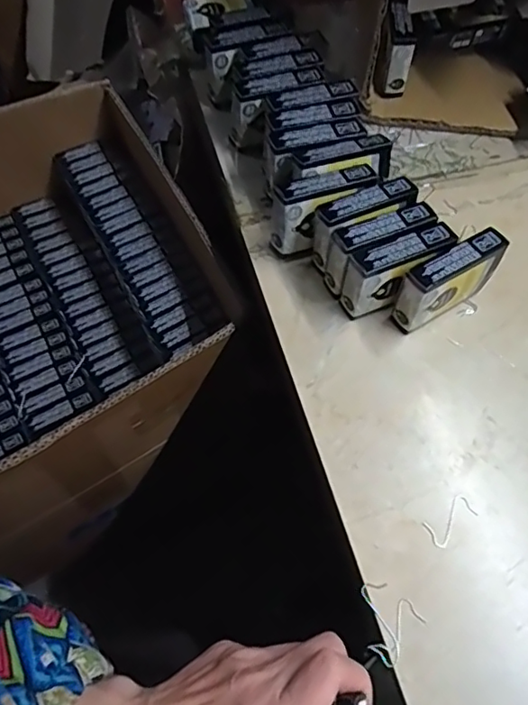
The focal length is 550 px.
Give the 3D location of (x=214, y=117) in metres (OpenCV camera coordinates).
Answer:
(-0.044, -0.209, 0.488)

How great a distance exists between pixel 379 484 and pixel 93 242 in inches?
17.38

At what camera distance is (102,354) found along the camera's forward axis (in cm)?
56.9

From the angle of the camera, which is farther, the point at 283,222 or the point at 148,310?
the point at 148,310

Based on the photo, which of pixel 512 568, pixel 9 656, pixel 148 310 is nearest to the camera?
pixel 9 656

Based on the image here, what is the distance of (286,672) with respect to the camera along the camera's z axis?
27.2cm

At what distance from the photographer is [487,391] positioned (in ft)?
1.229

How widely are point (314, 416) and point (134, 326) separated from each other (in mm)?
281

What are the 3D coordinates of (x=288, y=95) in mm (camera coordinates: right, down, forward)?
(19, -199, 424)

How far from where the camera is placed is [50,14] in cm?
109.2

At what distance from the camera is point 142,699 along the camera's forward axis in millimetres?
281

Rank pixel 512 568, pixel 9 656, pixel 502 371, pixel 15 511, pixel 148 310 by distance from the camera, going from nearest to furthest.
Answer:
1. pixel 9 656
2. pixel 512 568
3. pixel 502 371
4. pixel 15 511
5. pixel 148 310

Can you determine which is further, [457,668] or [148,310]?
[148,310]

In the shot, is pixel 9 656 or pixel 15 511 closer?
pixel 9 656

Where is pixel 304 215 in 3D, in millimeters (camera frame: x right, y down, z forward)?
(29, -98, 390)

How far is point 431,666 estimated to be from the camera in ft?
0.982

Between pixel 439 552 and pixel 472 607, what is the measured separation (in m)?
0.033

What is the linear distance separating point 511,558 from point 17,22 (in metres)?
1.344

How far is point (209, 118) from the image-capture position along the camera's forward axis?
1.611 ft

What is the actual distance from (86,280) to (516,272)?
0.435 meters

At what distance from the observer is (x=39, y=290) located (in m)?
0.609

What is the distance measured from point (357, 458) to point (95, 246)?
0.421 meters

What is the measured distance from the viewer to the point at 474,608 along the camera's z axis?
31.3 centimetres
